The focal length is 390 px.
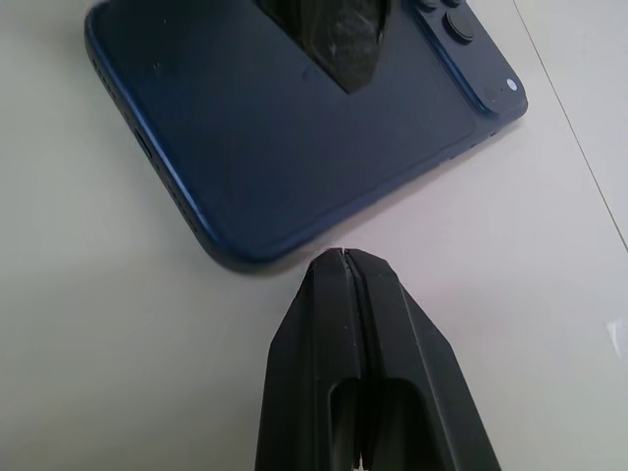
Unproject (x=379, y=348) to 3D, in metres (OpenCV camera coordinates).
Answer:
(0.011, 0.018, 0.060)

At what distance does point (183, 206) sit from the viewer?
88 mm

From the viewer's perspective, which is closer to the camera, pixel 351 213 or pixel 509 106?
pixel 351 213

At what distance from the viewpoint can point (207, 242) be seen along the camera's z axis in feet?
0.292

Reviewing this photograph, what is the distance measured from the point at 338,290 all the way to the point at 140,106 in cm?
6.2

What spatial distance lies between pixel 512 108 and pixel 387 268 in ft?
0.411

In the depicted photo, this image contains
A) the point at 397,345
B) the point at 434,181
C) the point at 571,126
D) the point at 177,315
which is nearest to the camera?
the point at 397,345

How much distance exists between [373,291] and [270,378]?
0.079 ft

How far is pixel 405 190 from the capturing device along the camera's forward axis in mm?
129

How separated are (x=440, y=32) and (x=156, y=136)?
12.3cm

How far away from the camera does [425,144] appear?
0.129 m

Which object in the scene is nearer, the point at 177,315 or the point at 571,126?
the point at 177,315

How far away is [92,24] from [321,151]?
63mm

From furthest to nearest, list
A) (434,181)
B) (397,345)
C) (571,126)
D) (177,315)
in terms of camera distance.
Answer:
(571,126) > (434,181) > (177,315) > (397,345)

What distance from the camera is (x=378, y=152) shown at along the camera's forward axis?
0.115 metres

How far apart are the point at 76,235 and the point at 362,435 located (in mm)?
72

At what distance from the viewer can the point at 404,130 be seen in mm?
125

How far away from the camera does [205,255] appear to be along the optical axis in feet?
0.305

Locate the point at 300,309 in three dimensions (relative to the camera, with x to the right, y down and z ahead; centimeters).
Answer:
(-0.2, 1.4, 7.1)

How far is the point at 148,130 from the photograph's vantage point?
0.089 meters

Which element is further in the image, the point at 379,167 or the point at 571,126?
the point at 571,126

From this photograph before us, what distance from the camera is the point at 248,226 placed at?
0.090 metres

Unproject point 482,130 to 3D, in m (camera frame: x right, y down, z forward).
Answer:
(0.068, -0.041, 0.150)
